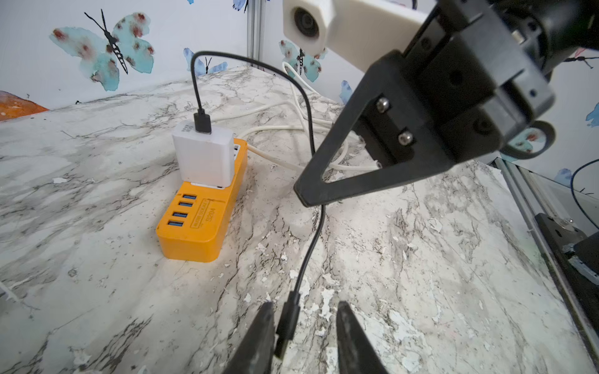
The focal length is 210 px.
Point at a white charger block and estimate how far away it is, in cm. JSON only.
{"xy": [204, 151], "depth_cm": 19.6}
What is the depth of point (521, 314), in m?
0.23
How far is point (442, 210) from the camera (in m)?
0.34
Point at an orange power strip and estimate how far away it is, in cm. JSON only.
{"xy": [192, 226], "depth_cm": 18.5}
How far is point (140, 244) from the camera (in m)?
0.20
